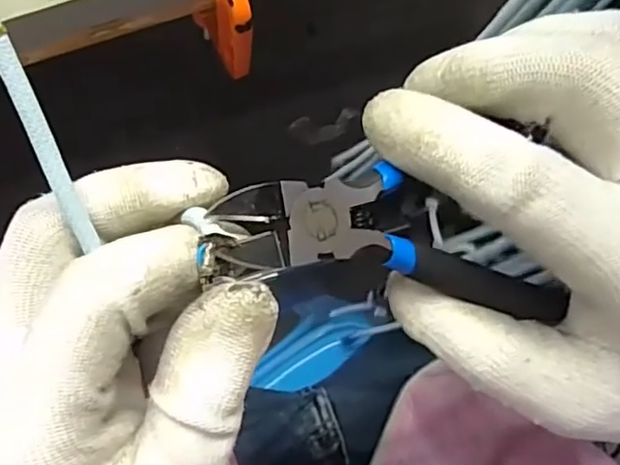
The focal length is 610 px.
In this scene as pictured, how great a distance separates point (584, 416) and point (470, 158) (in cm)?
7.3

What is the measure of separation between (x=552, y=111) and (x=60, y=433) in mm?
128

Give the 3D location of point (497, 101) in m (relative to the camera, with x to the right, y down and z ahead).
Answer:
(0.044, -0.032, 0.153)

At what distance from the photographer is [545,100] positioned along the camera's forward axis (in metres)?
0.14

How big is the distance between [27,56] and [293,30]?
2.704ft

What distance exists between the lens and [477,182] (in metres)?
0.14

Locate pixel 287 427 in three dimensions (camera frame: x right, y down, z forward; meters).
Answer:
(-0.019, 0.137, 0.444)

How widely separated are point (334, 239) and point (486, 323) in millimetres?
48

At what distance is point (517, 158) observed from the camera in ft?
0.46

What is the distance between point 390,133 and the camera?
0.15m

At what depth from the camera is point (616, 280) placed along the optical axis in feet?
0.46

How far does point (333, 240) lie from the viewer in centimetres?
14.6

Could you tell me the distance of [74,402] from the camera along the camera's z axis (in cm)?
12.2

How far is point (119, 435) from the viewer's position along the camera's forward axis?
5.35 inches

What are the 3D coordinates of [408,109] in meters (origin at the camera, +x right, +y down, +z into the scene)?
(0.022, -0.029, 0.148)

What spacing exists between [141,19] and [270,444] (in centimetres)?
30.2

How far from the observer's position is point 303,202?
14.3 centimetres

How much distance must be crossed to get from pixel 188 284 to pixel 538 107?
8.9 cm
